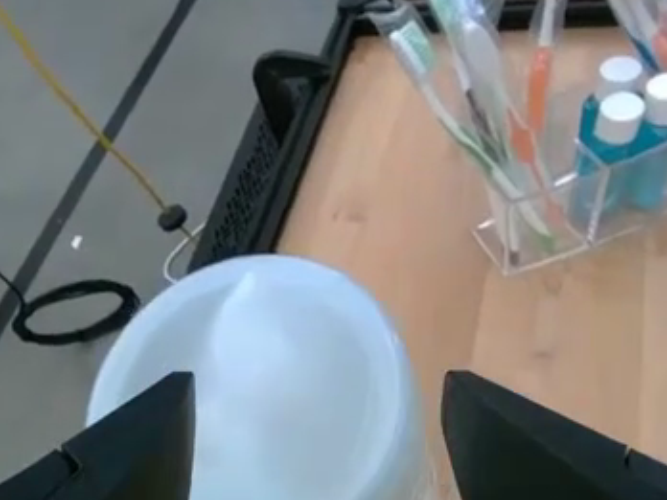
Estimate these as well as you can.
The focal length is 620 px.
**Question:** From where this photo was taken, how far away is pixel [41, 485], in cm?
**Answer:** Around 6 cm.

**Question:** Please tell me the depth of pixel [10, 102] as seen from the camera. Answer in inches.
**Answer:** I'd say 87 in.

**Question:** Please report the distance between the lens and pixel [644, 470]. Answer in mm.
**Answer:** Close to 72 mm.

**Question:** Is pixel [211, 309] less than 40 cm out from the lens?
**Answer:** Yes

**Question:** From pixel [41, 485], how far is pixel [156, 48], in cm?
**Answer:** Looks like 232 cm.

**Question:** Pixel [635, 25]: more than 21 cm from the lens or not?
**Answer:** Yes

